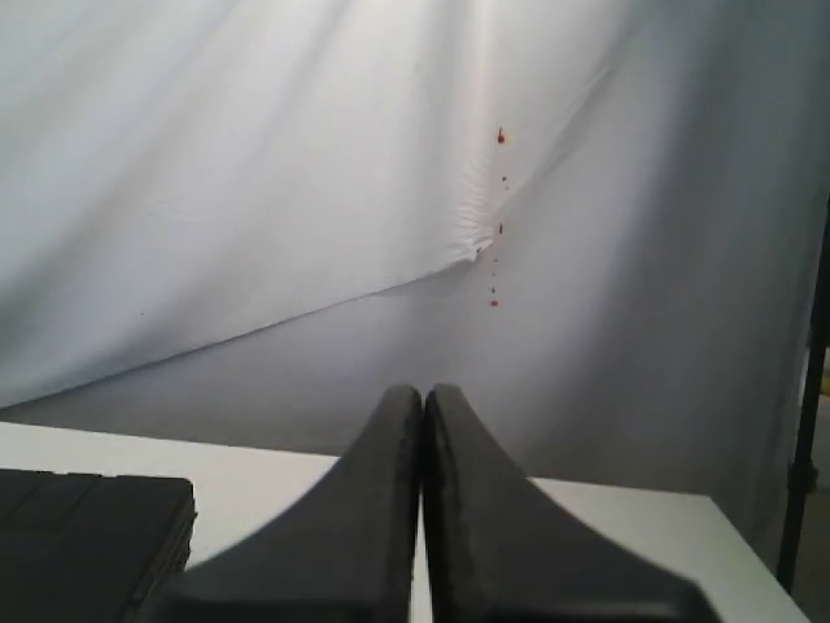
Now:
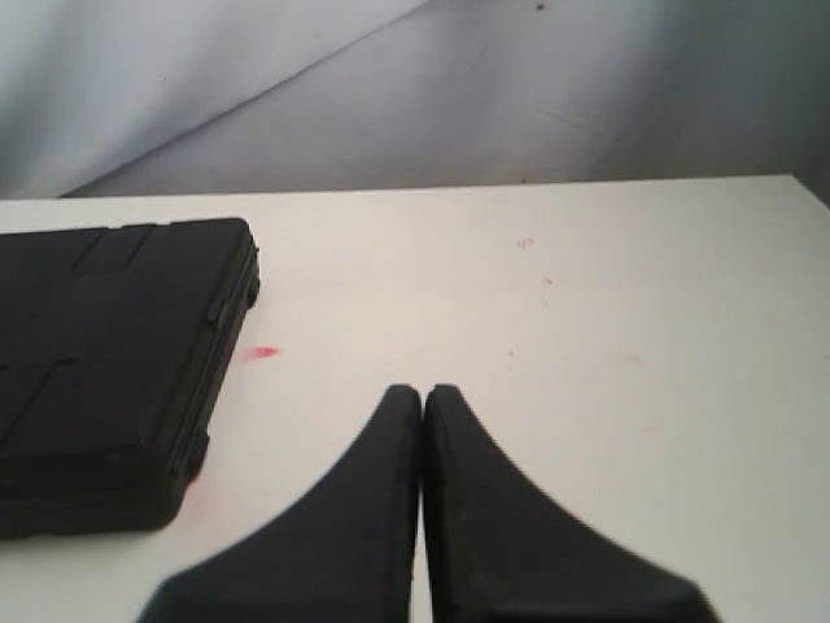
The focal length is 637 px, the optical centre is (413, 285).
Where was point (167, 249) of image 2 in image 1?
[107, 508]
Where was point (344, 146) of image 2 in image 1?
[300, 396]
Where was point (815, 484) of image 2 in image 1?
out of view
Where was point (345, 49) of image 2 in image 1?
[318, 312]
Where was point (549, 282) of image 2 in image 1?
hidden
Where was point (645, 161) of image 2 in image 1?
[581, 451]
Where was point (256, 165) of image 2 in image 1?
[210, 403]
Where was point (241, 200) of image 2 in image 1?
[189, 449]
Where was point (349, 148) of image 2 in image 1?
[304, 399]
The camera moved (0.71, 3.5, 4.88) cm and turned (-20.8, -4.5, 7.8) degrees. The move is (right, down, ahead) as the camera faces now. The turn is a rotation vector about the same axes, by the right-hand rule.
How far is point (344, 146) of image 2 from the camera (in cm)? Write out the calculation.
Same point in image 1: (300, 396)
Lens distortion: small
With the camera's turn undone = (300, 396) rotated by (20.8, 4.5, -7.8) degrees = (352, 174)
Shift in y = 174 − 146 = 28 px
Pixels from centre = 174 − 285 = -111 px
Depth = (focal length × move down − pixels from centre × move ahead) ÷ shift = (637 × 3.5 − (-111) × 4.88) ÷ 28 = (2229.5 − (-541.68)) ÷ 28 = 2771.18 ÷ 28 = 99.0 cm
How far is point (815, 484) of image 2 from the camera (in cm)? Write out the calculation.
Same point in image 1: out of view, so can't triangulate
Depth ≈ 33.5 cm
